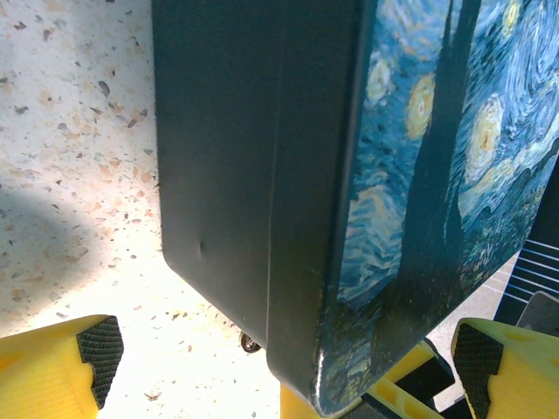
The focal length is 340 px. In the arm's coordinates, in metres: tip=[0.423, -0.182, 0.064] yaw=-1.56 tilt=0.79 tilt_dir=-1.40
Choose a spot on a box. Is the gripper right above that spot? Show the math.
Box: at (262, 175)
Spot straight below the gripper: (187, 265)
Gap right in the image ≈ -0.009 m, after correcting for the viewing angle (in raw pixels, the point is right of the landing spot)
Gap up in the image ≈ 0.047 m
Image right, in the arm's axes = (cos(yaw), sin(yaw)) = (cos(-1.56), sin(-1.56)) = (0.011, -1.000)
Image up, in the arm's axes = (-sin(yaw), cos(yaw)) = (1.000, 0.011)
Move = gap right · image right + gap up · image up = -0.009 · (0.011, -1.000) + 0.047 · (1.000, 0.011) = (0.047, 0.010) m
New position = tip + move = (0.423, -0.182) + (0.047, 0.010) = (0.470, -0.172) m
Length of the move = √(0.047² + 0.010²) = 0.048 m
Lined up (within 0.02 m)? 0.048 ≥ 0.02, so no
